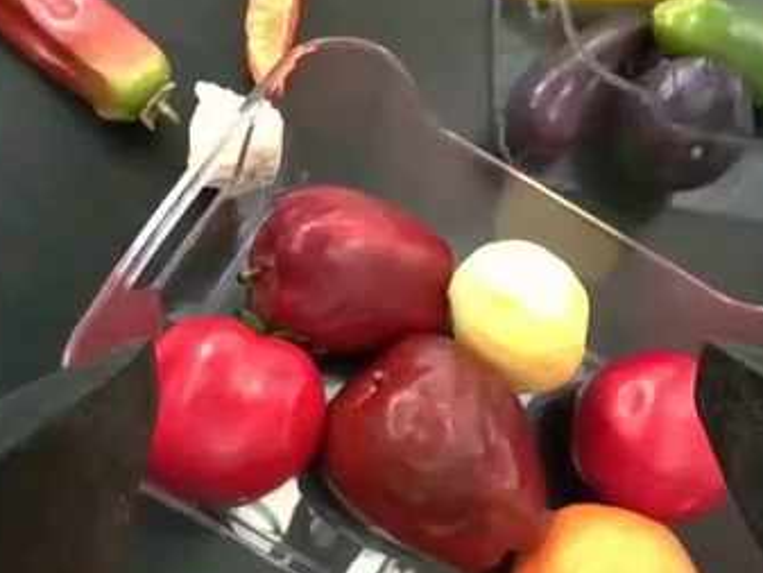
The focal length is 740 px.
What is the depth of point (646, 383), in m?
0.293
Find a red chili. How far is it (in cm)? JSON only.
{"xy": [44, 10], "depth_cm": 32.5}
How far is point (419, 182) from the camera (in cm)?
35.7
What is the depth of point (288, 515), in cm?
30.1
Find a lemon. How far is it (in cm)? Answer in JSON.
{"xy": [517, 291], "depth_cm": 27.9}
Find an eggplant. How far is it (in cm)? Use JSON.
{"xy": [678, 123], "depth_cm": 35.6}
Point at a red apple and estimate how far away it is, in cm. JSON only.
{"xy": [241, 388], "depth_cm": 25.0}
